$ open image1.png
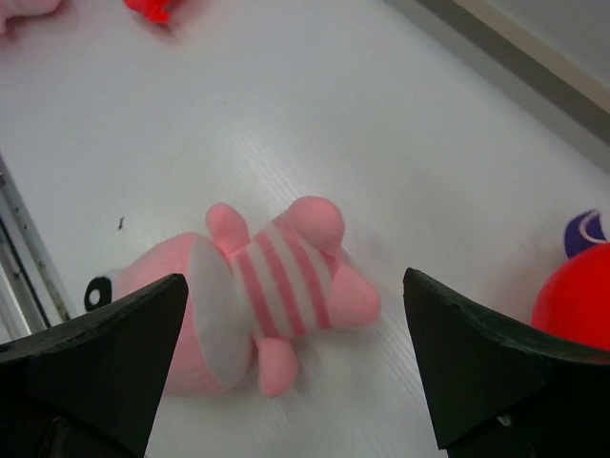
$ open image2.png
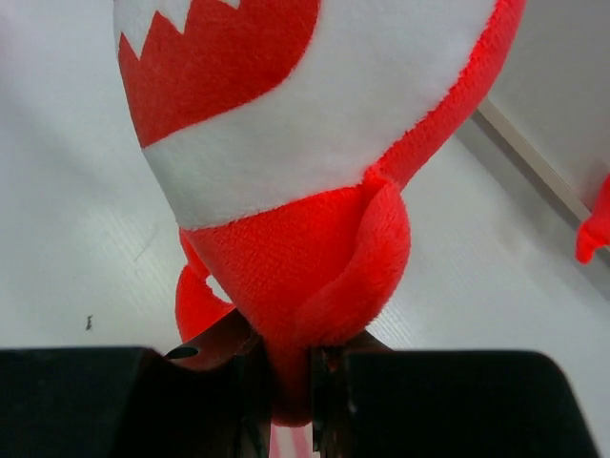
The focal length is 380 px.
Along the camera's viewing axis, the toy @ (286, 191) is 8.1cm out.
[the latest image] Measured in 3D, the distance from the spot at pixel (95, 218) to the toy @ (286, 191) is 28.4cm.
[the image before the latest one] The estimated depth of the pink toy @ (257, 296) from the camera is 24.1cm.
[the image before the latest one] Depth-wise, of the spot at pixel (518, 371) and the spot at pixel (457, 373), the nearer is the spot at pixel (518, 371).
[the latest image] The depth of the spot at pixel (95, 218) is 30.9cm.
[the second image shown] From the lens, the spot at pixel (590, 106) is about 26.8cm away.
